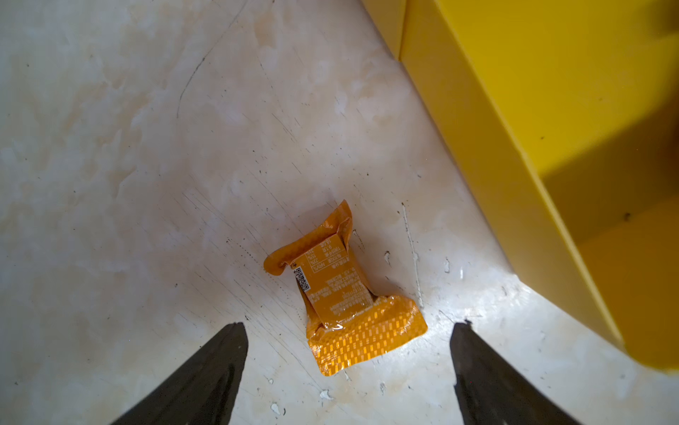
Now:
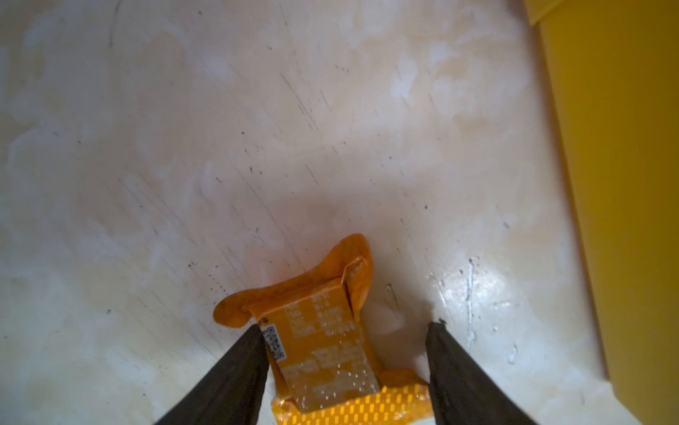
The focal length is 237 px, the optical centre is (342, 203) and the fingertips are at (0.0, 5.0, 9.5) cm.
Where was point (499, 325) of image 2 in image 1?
[432, 245]
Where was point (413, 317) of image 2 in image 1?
[374, 250]
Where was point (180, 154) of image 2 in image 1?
[218, 171]
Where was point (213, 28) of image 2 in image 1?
[233, 97]
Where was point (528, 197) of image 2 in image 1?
[427, 156]
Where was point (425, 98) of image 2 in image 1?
[354, 110]
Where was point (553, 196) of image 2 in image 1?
[442, 153]
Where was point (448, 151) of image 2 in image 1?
[374, 138]
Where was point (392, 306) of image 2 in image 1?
[359, 245]
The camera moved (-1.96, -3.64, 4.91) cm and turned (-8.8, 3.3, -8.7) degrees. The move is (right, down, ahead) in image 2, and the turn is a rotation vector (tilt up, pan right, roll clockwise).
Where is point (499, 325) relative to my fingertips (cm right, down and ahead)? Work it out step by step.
In image 1: (432, 245)
Lens distortion: small
Corrected for the turn = (432, 245) rotated by (8.8, -3.3, 8.7) degrees = (411, 219)
Parallax in y = 219 - 325 = -106 px
Pixels from centre = 219 - 203 = 16 px
Depth = (focal length * move down - pixels from centre * move ahead) / parallax = (237 * (-3.64) - 16 * 4.91) / (-106) = (-862.68 - 78.56) / (-106) = -941.24 / (-106) = 8.9 cm
Right of the camera: about 5.9 cm
Down from the camera: about 4.3 cm
From the fingertips = (right, down, depth) - fingertips = (5.9, 4.3, 8.9) - (0.0, 5.0, 9.5) = (5.9, -0.7, -0.6) cm
Between the fingers? no
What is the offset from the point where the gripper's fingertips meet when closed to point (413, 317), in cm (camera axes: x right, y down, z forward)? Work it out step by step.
In image 1: (374, 250)
Lens distortion: small
Corrected for the turn = (374, 250) rotated by (8.8, -3.3, 8.7) degrees = (355, 216)
Parallax in y = 216 - 317 = -101 px
Pixels from centre = 216 - 203 = 13 px
Depth = (focal length * move down - pixels from centre * move ahead) / parallax = (237 * (-3.64) - 13 * 4.91) / (-101) = (-862.68 - 63.83) / (-101) = -926.51 / (-101) = 9.2 cm
Right of the camera: about 2.8 cm
Down from the camera: about 4.1 cm
From the fingertips = (right, down, depth) - fingertips = (2.8, 4.1, 9.2) - (0.0, 5.0, 9.5) = (2.8, -0.9, -0.3) cm
Between the fingers? maybe
